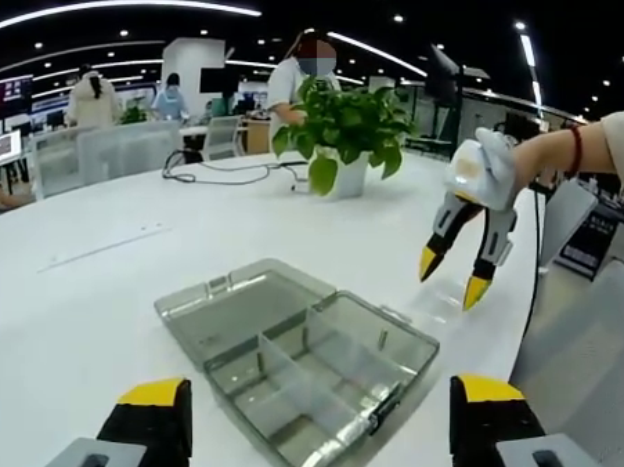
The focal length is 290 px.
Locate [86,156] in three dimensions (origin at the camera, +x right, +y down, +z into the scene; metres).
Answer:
(-0.830, -0.299, 0.812)

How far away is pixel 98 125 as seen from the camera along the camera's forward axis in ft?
5.409

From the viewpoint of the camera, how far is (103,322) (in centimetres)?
26.5

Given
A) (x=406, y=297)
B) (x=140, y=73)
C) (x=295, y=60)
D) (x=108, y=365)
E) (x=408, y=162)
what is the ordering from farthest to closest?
(x=140, y=73) > (x=408, y=162) > (x=295, y=60) > (x=406, y=297) > (x=108, y=365)

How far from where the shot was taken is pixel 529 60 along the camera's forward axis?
10.304 ft

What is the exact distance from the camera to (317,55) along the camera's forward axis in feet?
4.376

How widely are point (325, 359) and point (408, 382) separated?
0.096 m

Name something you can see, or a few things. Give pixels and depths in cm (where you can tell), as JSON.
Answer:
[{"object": "open clear plastic box", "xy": [317, 372]}, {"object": "white table", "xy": [36, 323]}, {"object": "potted plant", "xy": [343, 130], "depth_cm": 65.9}]

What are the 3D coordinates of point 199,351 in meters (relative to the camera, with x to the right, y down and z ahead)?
(-0.096, 0.099, 0.220)

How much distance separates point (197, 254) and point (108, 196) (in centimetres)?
51.5

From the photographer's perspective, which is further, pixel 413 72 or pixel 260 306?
pixel 413 72

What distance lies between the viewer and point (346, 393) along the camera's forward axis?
0.223 metres

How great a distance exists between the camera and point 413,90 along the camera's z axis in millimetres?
5133

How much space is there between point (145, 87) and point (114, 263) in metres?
6.023

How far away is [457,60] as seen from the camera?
4.326 metres

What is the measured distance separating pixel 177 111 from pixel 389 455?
419.2 cm

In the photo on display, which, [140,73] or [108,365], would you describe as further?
[140,73]

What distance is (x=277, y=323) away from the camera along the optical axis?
24.3cm
